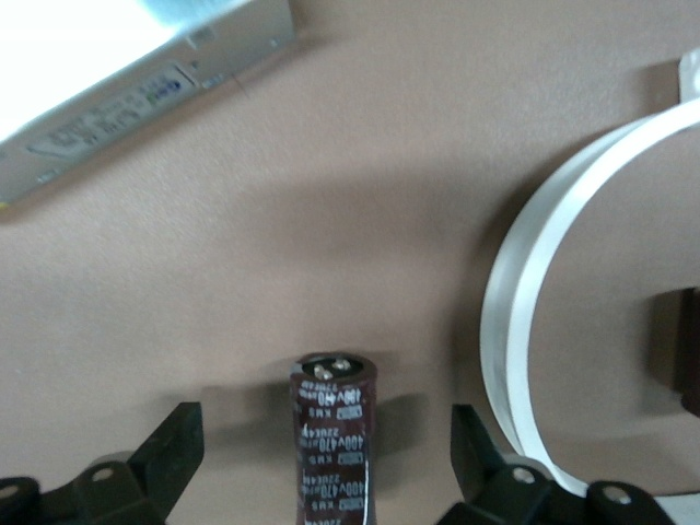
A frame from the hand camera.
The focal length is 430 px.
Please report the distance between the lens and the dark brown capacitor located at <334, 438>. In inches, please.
Around 5.1 inches.
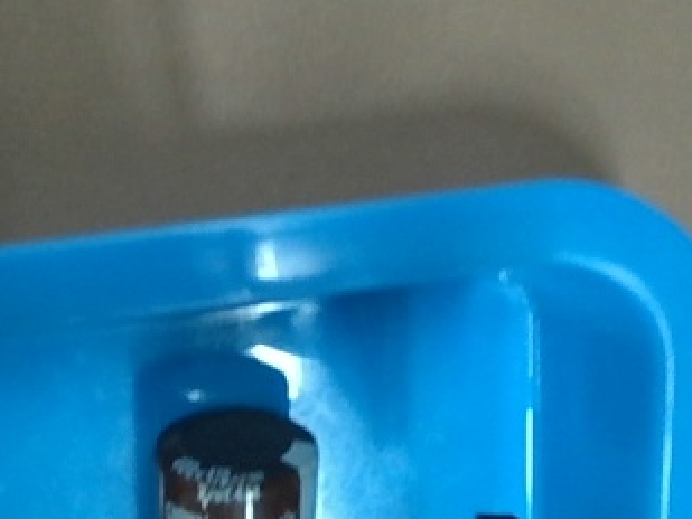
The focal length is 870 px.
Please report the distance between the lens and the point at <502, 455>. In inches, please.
Around 7.4 inches.
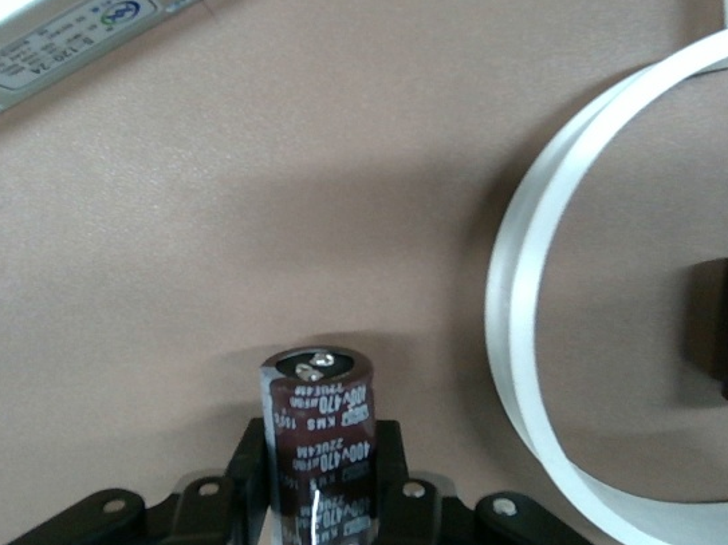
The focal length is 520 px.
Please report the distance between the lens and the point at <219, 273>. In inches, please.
Around 6.4 inches.
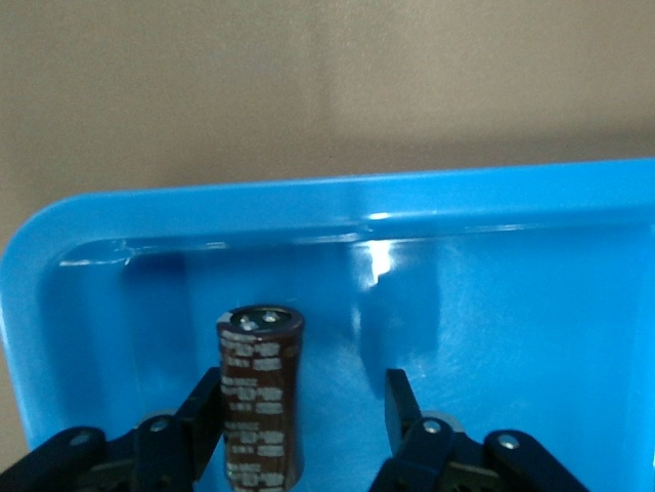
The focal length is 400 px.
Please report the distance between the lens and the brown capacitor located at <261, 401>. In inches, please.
Around 5.0 inches.
